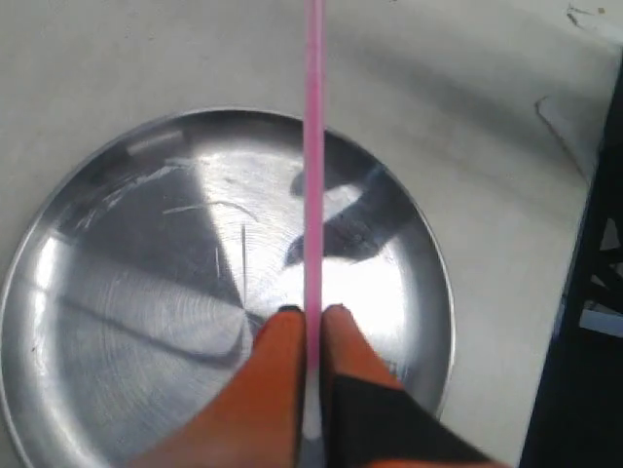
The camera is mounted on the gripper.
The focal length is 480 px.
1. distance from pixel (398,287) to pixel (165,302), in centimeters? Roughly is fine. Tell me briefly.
Straight-line distance, pixel (398,287) to pixel (165,302): 14 centimetres.
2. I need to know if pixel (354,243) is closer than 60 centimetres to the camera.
Yes.
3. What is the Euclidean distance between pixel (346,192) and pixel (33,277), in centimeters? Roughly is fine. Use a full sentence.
In the real scene, pixel (346,192) and pixel (33,277) are separated by 19 centimetres, point to point.
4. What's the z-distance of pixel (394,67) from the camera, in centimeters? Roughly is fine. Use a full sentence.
The distance from the camera to pixel (394,67) is 36 centimetres.
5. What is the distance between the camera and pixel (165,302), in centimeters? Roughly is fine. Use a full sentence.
The depth of pixel (165,302) is 28 centimetres.
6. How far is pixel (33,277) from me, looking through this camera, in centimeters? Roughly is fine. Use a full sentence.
Pixel (33,277) lies at roughly 27 centimetres from the camera.
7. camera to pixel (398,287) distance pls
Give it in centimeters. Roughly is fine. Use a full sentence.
Seen from the camera, pixel (398,287) lies at a depth of 31 centimetres.
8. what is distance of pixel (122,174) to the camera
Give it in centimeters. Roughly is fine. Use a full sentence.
As far as I can tell, pixel (122,174) is 29 centimetres from the camera.
